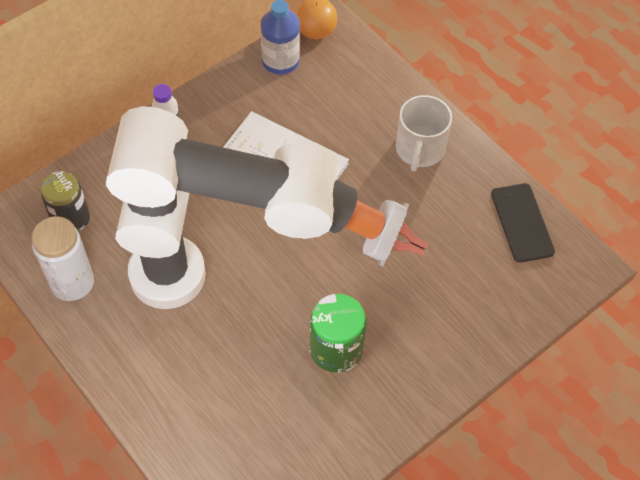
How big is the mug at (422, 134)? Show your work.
True size ≈ 12.2 cm
Edge pixels: (418, 166), (428, 96)
Size in the image = √((428 − 418)² + (166 − 96)²) = 71 px
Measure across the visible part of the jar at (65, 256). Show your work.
True size ≈ 6.9 cm
Edge pixels: (40, 266), (84, 250)
Size in the image = √((84 − 40)² + (266 − 250)²) = 47 px
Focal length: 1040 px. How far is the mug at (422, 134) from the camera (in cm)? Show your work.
Distance = focal length × true size ÷ size in the image = 1040 × 12.2 ÷ 71 = 178.7 cm
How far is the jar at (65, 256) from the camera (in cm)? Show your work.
Distance = focal length × true size ÷ size in the image = 1040 × 6.9 ÷ 47 = 152.7 cm
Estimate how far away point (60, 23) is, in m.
1.843
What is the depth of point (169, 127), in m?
1.386
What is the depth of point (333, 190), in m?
1.441
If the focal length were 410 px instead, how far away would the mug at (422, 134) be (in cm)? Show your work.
Distance = focal length × true size ÷ size in the image = 410 × 12.2 ÷ 71 = 70.5 cm
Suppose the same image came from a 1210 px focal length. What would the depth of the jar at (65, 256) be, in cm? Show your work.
Distance = focal length × true size ÷ size in the image = 1210 × 6.9 ÷ 47 = 177.6 cm
